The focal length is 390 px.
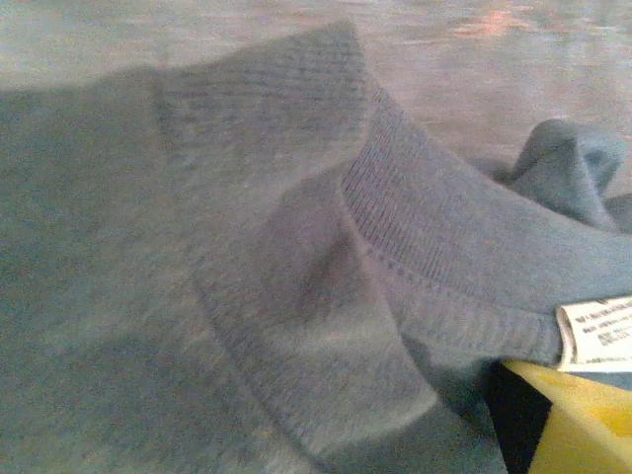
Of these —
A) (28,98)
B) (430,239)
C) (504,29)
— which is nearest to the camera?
(28,98)

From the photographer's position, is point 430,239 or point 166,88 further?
point 430,239

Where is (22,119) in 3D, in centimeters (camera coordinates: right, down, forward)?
(-5.6, -2.3, 7.4)

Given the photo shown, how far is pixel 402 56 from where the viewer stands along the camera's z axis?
0.121m

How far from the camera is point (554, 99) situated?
0.561 feet

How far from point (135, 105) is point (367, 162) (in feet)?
0.207

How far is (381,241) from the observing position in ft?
0.372

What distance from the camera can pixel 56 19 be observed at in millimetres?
75

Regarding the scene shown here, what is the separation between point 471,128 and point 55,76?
13.0cm

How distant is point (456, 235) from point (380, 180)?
0.030 meters

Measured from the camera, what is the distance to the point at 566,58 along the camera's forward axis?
0.560 ft

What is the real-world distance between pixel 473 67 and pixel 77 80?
12.6cm

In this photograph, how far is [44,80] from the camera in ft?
0.247

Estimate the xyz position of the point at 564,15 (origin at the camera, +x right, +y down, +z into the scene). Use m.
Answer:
(0.108, -0.095, 0.164)

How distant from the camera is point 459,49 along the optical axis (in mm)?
134

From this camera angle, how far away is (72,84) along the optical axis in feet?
0.255

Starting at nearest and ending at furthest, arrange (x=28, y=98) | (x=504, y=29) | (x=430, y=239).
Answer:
(x=28, y=98), (x=430, y=239), (x=504, y=29)

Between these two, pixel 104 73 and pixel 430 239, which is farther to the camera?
pixel 430 239

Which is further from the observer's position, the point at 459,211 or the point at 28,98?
the point at 459,211

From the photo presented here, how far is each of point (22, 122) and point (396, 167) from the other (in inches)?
3.65

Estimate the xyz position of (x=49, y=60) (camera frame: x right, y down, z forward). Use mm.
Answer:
(-51, -35, 75)

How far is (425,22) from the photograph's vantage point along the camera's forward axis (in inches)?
4.87
